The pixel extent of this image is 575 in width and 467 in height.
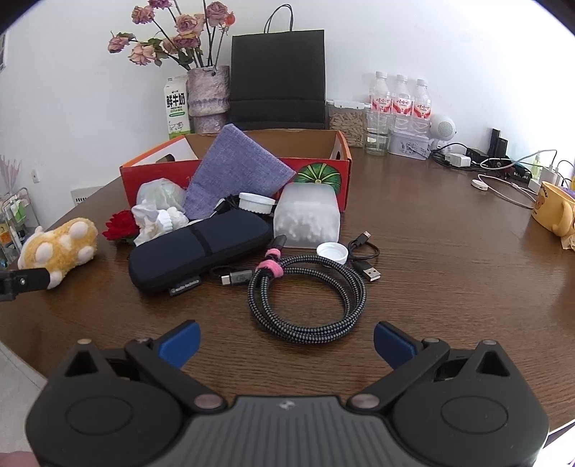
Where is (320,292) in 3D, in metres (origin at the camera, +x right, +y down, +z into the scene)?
(0.027, 0.028, 0.222)

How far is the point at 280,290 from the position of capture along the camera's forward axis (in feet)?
0.737

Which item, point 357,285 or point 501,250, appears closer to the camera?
point 357,285

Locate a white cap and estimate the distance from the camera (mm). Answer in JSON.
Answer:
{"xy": [332, 252], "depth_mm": 251}

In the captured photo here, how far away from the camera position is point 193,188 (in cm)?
32.5

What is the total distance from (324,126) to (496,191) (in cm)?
45.2

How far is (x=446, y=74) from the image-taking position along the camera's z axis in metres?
0.546

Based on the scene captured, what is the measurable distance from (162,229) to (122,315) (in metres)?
0.097

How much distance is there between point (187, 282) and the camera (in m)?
0.220

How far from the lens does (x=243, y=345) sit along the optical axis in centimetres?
18.0

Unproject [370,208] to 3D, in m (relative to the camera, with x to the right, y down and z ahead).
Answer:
(0.112, -0.070, 0.350)

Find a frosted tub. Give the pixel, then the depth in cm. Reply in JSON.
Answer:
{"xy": [307, 219], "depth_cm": 25.7}

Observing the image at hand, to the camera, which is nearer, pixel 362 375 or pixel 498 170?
pixel 362 375

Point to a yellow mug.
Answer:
(553, 212)

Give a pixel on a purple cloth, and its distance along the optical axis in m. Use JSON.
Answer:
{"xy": [237, 169], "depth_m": 0.301}

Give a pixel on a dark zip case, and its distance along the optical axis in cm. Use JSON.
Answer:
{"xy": [198, 252], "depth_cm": 22.4}

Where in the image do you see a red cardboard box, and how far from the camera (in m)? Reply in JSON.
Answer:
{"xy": [313, 144], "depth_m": 0.492}

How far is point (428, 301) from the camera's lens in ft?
0.683

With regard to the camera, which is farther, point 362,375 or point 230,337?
point 230,337

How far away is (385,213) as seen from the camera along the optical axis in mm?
339

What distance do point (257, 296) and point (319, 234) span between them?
9.5 cm

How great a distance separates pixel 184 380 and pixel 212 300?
0.156 m

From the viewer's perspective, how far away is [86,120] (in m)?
0.784
